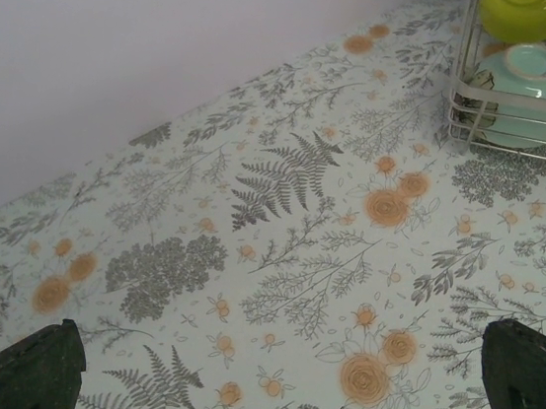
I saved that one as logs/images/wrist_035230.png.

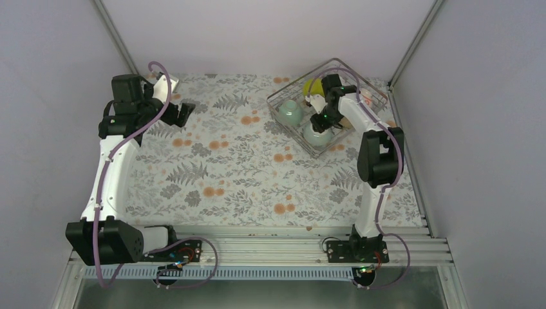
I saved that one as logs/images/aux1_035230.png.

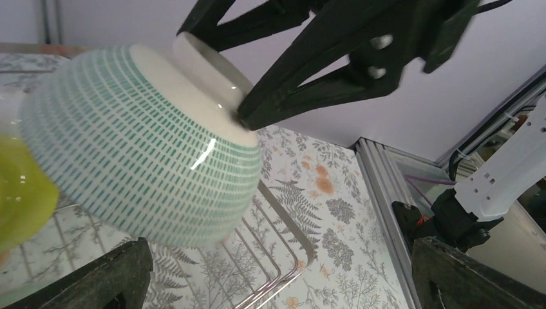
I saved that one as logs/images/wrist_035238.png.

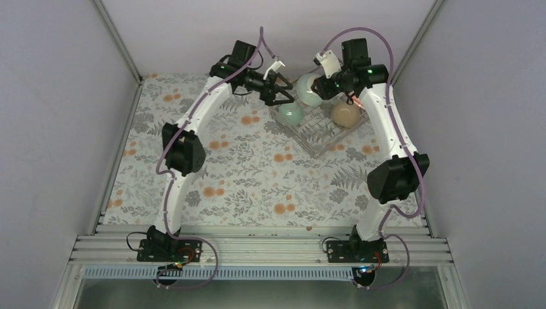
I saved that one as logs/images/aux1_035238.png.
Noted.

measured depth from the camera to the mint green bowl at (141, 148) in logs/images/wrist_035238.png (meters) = 0.09
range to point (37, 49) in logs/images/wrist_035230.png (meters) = 0.41
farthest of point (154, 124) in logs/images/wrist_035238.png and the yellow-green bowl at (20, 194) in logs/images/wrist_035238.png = yellow-green bowl at (20, 194) in logs/images/wrist_035238.png
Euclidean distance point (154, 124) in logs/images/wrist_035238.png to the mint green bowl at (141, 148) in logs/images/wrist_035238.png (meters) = 0.01
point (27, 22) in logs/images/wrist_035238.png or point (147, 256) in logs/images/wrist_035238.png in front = point (147, 256) in logs/images/wrist_035238.png
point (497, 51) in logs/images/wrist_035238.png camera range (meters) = 0.61
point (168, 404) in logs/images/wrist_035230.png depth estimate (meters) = 0.38
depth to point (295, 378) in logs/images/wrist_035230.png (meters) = 0.37
